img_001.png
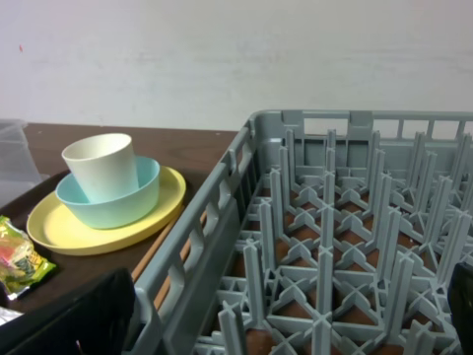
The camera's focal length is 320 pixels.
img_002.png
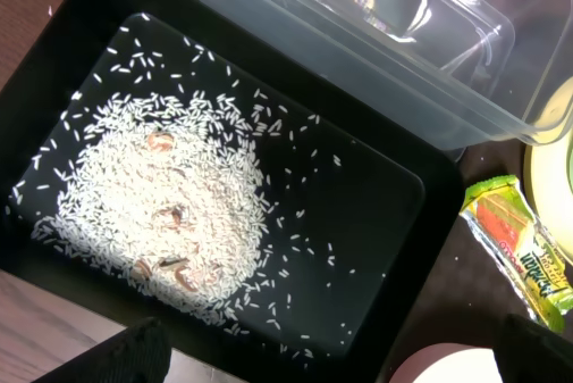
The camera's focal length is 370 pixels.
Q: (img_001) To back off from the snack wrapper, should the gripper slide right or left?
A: right
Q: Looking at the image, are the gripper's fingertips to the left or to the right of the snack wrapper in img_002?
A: left
